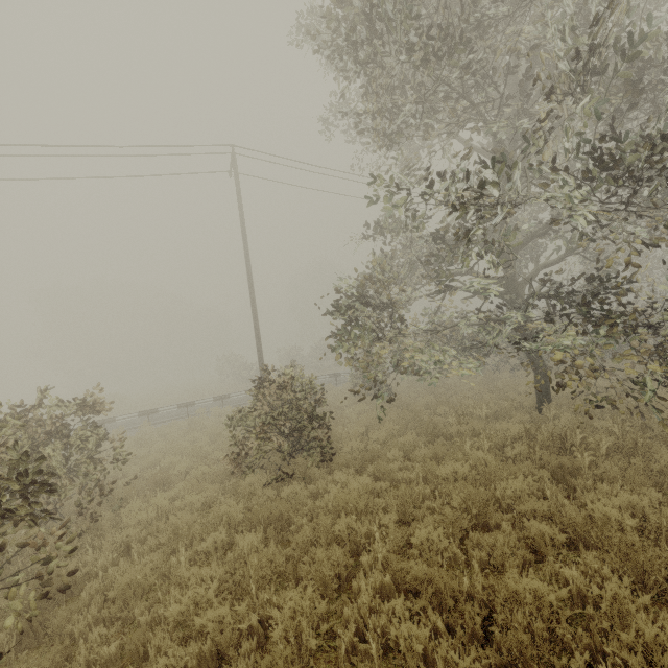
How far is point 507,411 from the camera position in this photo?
10570 millimetres

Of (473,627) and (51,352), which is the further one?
(51,352)

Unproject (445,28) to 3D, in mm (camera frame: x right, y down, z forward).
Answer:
(1817, -4992, 5461)

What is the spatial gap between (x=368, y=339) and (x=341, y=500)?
143 inches

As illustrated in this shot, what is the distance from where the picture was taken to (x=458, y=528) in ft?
17.3

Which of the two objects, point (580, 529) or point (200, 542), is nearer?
point (580, 529)

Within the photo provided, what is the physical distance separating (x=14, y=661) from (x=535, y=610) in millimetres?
6516

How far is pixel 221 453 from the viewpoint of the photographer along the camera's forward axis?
1090cm

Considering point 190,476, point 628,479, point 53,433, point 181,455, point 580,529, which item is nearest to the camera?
point 580,529

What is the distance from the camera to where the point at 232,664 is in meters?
3.63

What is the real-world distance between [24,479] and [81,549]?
301cm

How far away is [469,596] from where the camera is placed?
13.6 ft

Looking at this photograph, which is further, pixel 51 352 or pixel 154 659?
pixel 51 352

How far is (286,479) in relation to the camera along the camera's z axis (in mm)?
8531

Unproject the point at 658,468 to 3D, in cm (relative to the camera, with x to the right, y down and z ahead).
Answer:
(598, 248, 616)

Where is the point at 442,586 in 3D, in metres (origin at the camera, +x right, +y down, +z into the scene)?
(1.24, 2.90, 3.84)

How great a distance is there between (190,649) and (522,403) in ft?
38.1

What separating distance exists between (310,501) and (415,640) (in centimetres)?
357

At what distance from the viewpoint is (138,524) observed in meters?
6.80

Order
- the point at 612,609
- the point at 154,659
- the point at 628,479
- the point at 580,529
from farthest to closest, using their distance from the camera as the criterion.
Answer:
the point at 628,479 > the point at 580,529 > the point at 154,659 > the point at 612,609

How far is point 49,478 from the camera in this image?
5320 millimetres
